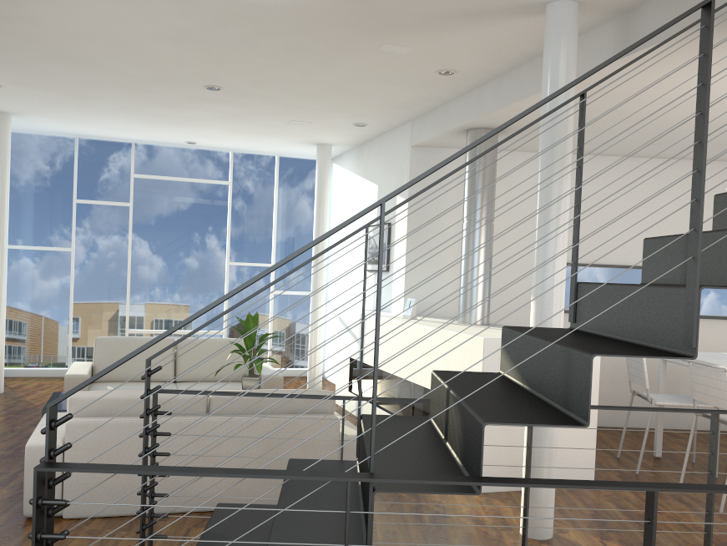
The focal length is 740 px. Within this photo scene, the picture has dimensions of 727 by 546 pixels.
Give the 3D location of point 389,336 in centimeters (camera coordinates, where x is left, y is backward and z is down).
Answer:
(-19, -535, 46)

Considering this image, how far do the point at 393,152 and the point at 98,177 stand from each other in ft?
10.5

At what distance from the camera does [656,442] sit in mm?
4986

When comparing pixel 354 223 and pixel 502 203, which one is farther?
pixel 354 223

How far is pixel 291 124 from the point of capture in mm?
6335

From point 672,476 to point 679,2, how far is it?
2824mm

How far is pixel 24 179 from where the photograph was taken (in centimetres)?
733

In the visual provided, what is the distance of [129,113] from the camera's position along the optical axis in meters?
6.13

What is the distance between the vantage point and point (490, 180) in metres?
5.13

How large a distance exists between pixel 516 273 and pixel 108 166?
14.1 ft

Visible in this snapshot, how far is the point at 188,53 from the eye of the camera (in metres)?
4.37

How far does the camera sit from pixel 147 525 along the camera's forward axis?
2.54m

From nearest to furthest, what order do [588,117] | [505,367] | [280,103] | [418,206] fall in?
[505,367], [588,117], [280,103], [418,206]

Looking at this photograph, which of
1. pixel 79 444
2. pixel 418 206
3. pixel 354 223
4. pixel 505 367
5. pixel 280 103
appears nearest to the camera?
pixel 505 367

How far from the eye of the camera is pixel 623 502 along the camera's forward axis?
393 centimetres

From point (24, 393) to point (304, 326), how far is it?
2977 mm

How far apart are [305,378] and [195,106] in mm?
3374

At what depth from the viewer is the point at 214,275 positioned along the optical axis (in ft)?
26.0

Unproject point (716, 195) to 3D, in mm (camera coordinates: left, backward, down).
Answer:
(-1248, -2630, -272)

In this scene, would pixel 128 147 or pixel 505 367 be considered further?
pixel 128 147

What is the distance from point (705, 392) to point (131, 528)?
3060mm

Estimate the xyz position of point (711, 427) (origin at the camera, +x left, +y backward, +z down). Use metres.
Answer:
(-1.30, -2.75, 0.58)

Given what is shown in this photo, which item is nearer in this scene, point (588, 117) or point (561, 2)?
point (561, 2)
